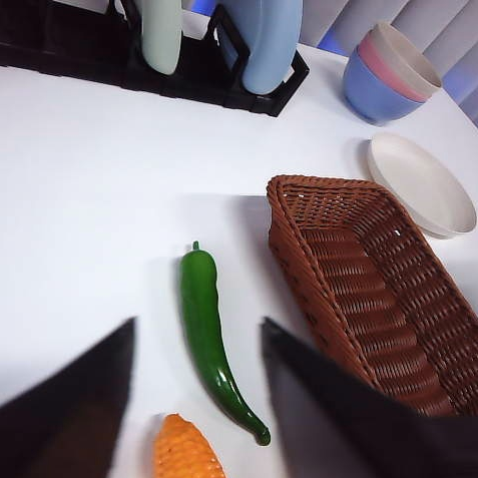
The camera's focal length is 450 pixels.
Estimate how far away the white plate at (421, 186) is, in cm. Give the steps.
Physical size ≈ 19.7 cm
Opposite edges: (373, 136), (466, 232)
Size in pixels = √((466 − 373)² + (232 − 136)²) = 134 px
Distance = focal length × physical size / size in pixels = 450 × 19.7 / 134 = 66.2 cm
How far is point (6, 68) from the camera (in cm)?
45.5
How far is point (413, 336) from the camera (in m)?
0.46
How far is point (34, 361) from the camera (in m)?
0.30
